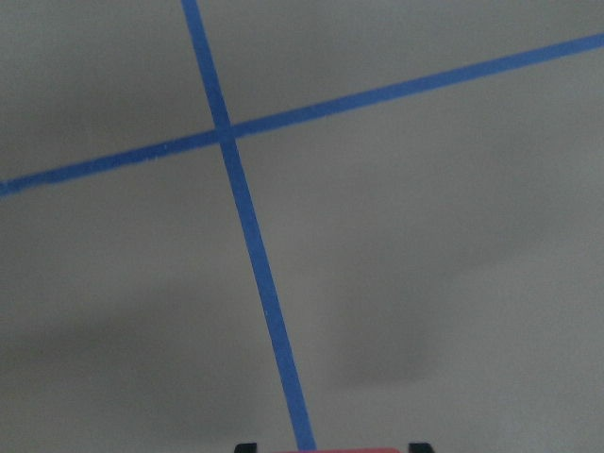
Say the depth of pixel (x=280, y=172).
Answer: It's 0.273 meters away.
If I drew a straight line from pixel (x=280, y=172) to pixel (x=459, y=187), how long would it be?
Answer: Best guess: 0.111 meters.
Tell me the distance from the viewpoint to pixel (x=519, y=328).
Answer: The depth is 0.258 meters.
So how far away from us is pixel (x=323, y=277) in this picture?
Answer: 0.262 meters.
Length of the straight line joining pixel (x=519, y=328) and pixel (x=323, y=277)?
Answer: It comes to 0.119 meters.
How far off is pixel (x=489, y=233) from whoever took this picture?
Answer: About 0.267 meters from the camera.
